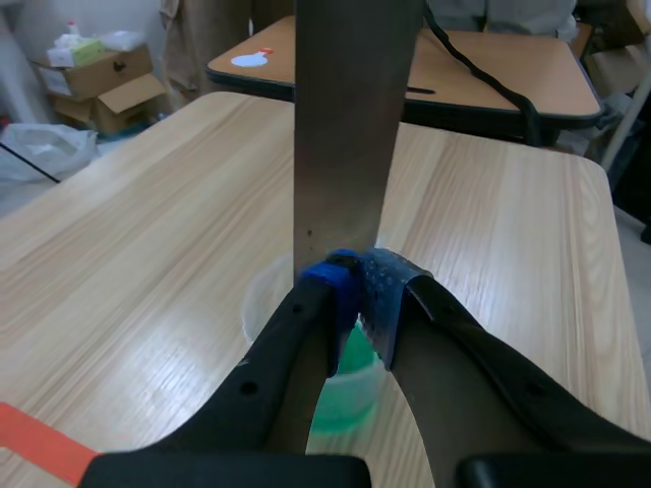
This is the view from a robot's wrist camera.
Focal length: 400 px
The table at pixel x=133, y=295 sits 33.9 cm from the camera.
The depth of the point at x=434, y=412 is 7.8 cm.
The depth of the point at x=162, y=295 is 34.0 cm.
